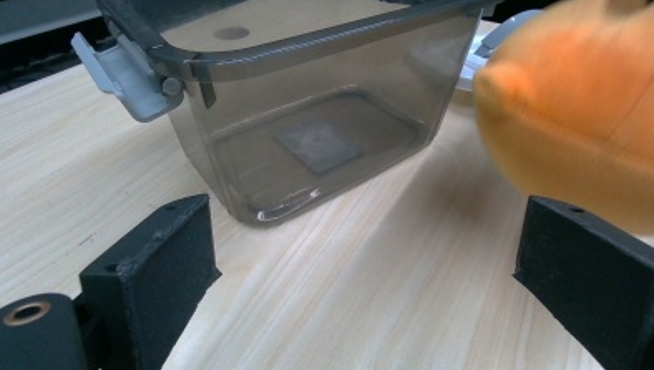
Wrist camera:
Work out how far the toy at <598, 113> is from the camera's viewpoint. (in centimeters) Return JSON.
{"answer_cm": 13.6}
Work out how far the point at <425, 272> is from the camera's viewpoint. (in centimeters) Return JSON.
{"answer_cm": 22.4}
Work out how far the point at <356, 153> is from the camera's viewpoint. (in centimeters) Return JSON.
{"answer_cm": 25.3}
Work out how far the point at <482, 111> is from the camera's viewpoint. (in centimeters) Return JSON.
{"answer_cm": 16.6}
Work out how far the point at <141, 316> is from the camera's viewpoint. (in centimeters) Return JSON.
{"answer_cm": 6.4}
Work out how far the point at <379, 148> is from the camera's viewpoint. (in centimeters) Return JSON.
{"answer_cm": 26.6}
